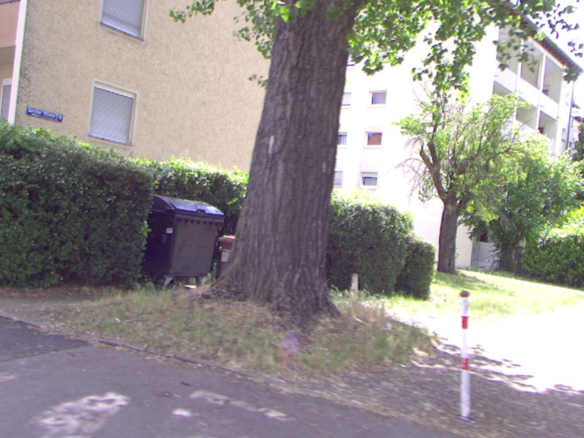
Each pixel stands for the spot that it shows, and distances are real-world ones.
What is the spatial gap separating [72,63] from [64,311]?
10651 millimetres

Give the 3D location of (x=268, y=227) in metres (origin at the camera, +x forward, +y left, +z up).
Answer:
(7.11, 0.26, -0.09)

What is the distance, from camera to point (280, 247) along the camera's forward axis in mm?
7070

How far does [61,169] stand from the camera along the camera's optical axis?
8.53 meters

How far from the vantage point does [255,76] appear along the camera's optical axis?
29.1 feet

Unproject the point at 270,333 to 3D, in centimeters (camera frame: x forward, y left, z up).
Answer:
(627, 21, -108)

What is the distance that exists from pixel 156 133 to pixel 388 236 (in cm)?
816

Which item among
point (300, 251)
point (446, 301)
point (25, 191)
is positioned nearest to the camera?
point (300, 251)

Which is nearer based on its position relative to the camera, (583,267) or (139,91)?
(139,91)

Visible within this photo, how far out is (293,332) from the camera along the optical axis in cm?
639

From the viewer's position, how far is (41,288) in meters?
8.55

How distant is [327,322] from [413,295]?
24.2 ft

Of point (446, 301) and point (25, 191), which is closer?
point (25, 191)

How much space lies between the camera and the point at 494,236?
35166 millimetres

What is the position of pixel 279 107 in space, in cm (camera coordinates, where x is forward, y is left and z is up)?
(724, 15, 120)

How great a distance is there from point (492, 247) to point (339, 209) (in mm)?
25017

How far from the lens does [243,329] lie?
624 centimetres

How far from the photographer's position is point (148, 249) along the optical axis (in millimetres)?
10447

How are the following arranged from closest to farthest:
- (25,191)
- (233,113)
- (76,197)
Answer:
(25,191)
(76,197)
(233,113)

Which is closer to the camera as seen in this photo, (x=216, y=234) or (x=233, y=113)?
(x=216, y=234)

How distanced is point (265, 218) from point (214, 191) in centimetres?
531

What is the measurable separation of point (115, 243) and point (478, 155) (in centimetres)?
1523

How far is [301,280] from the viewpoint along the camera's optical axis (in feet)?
23.3
